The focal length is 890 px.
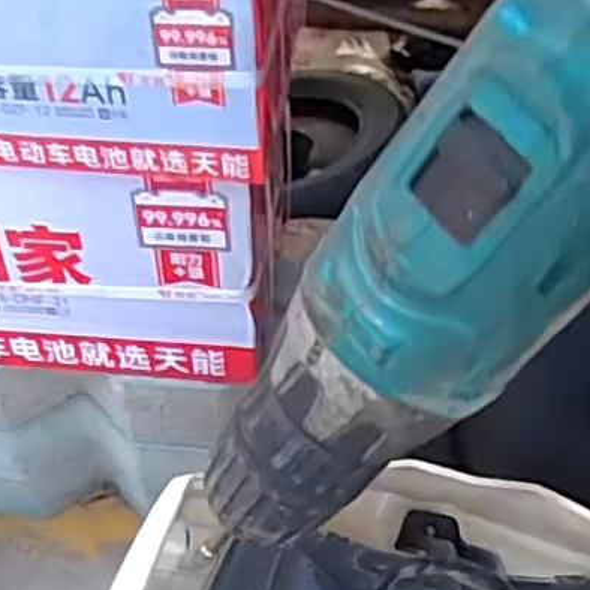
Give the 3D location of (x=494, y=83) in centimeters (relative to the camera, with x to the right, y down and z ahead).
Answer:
(3.4, -3.6, 16.5)

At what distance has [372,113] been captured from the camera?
43.09 inches

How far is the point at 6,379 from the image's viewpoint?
722 mm

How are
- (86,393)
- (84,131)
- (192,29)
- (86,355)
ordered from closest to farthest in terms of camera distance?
(192,29) → (84,131) → (86,355) → (86,393)

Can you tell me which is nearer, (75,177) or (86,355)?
(75,177)

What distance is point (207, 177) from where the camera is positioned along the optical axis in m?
0.561

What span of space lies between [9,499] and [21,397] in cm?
16.2

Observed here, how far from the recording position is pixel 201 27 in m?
0.490

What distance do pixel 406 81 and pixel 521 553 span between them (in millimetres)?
1084

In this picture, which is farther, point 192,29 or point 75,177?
point 75,177

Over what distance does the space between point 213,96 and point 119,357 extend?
255mm

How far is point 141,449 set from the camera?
2.498ft

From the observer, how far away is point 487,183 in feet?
0.559

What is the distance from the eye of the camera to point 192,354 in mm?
685

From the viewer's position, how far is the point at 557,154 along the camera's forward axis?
0.530 feet

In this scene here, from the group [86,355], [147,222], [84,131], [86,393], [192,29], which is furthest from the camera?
[86,393]

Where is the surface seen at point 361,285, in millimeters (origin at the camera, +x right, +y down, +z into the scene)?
(13, -2, 188)

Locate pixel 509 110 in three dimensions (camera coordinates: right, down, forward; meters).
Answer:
(0.036, -0.031, 0.164)

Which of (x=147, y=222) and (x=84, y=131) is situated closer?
(x=84, y=131)

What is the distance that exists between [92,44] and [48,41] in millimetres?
25

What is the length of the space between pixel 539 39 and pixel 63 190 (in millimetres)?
470

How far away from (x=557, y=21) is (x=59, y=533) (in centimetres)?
78.9

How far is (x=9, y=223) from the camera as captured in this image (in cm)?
61.7
